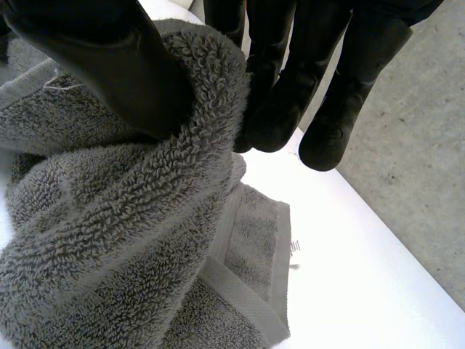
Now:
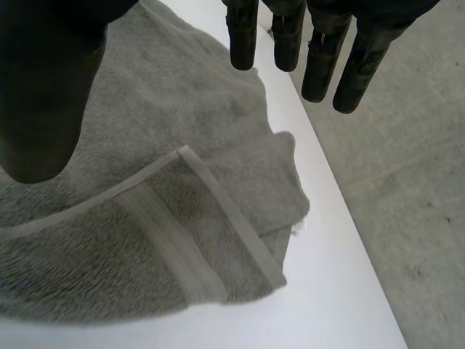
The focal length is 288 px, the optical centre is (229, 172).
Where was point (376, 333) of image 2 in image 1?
[374, 241]
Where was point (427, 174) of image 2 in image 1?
[372, 87]
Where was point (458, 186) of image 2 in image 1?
[400, 87]
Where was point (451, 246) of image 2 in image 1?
[412, 142]
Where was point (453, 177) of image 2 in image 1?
[393, 80]
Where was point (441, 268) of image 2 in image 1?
[410, 165]
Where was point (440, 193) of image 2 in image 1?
[388, 99]
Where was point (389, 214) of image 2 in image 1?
[352, 136]
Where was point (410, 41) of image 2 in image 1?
out of view
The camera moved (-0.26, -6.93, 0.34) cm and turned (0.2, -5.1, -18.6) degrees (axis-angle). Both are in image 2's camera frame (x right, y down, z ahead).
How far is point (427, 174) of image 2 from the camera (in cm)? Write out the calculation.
Match in image 1: (372, 87)
Lens distortion: small
Without the rotation = (372, 87) rotated by (-0.2, 5.1, 18.6) degrees = (426, 140)
Shift in y = 140 − 174 = -34 px
Pixels from centre = 140 − 172 = -32 px
Depth = (focal length × move down − pixels from centre × move ahead) ÷ shift = (288 × (-6.93) − (-32) × 0.34) ÷ (-34) = (-1995.84 − (-10.88)) ÷ (-34) = -1984.96 ÷ (-34) = 58.4 cm
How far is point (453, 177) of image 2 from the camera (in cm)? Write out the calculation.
Match in image 1: (393, 80)
Lens distortion: small
Without the rotation = (393, 80) rotated by (-0.2, 5.1, 18.6) degrees = (451, 140)
Shift in y = 140 − 177 = -37 px
Pixels from centre = 140 − 172 = -32 px
Depth = (focal length × move down − pixels from centre × move ahead) ÷ shift = (288 × (-6.93) − (-32) × 0.34) ÷ (-37) = (-1995.84 − (-10.88)) ÷ (-37) = -1984.96 ÷ (-37) = 53.6 cm
